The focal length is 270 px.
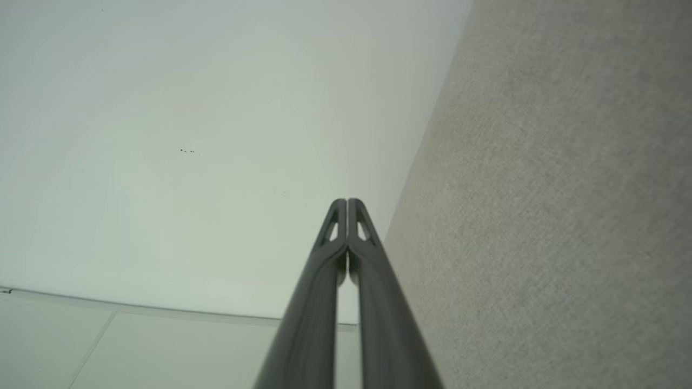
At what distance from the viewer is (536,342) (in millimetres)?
160

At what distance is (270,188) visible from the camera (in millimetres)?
706

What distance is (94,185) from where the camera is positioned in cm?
70.2

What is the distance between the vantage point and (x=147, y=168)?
2.220 feet

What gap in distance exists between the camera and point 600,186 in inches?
5.32

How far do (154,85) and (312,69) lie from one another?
1.163ft

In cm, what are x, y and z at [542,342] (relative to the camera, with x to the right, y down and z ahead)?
(12.1, 9.3, 15.6)

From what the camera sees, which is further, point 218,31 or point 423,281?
point 218,31

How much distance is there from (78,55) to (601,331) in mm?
891

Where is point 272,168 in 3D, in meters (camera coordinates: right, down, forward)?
(-0.183, -0.059, 0.674)

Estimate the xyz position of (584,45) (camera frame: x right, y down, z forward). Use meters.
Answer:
(0.145, -0.088, 0.152)

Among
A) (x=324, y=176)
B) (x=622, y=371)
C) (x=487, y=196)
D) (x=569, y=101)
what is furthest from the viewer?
(x=324, y=176)

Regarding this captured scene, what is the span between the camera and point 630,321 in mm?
114

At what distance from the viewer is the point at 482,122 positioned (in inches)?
9.68

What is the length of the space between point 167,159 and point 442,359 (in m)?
0.725

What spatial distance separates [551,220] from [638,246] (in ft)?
0.154

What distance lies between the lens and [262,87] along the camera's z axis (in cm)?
57.1

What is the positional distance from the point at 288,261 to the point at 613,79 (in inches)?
32.90

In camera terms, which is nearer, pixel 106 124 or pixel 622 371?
pixel 622 371

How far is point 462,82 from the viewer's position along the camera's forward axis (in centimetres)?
30.2

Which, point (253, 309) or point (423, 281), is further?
point (253, 309)

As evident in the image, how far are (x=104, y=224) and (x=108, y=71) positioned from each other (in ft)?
1.543

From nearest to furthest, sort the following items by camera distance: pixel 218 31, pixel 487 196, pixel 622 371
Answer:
pixel 622 371 < pixel 487 196 < pixel 218 31
